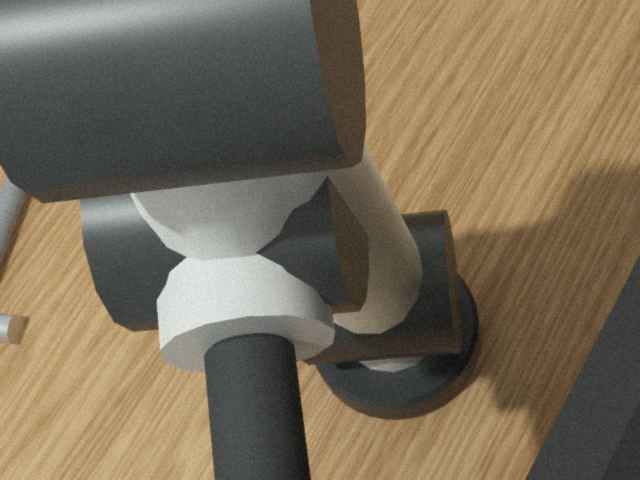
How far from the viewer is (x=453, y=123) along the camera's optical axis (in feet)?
3.216

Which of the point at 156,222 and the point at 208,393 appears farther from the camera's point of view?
the point at 208,393

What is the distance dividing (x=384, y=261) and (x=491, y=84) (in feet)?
1.399

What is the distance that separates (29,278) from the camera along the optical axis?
100.2 cm

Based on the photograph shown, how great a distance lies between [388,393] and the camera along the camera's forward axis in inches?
32.71

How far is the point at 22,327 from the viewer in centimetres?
97.3

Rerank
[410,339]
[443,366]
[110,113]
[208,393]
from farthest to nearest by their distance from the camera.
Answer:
[443,366]
[410,339]
[208,393]
[110,113]

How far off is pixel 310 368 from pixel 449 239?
184 mm

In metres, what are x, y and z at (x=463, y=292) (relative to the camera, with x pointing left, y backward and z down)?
(-0.117, -0.858, 0.043)

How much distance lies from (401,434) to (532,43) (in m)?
0.403

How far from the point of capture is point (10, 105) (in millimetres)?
343

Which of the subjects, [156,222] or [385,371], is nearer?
[156,222]

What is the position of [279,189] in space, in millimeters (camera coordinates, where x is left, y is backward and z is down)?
(17, -434, -21)

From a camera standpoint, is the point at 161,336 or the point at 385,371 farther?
the point at 385,371

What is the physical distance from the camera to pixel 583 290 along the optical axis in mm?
873

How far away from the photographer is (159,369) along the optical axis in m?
0.925

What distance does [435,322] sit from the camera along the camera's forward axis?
745 mm

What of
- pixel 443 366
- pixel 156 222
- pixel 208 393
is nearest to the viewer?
pixel 156 222

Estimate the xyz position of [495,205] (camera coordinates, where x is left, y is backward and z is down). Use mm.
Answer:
(-155, -929, -31)

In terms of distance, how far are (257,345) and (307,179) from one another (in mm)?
82

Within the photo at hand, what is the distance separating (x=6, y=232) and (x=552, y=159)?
0.520 m

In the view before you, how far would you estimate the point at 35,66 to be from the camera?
0.337m

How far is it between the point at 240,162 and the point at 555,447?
13.9 centimetres
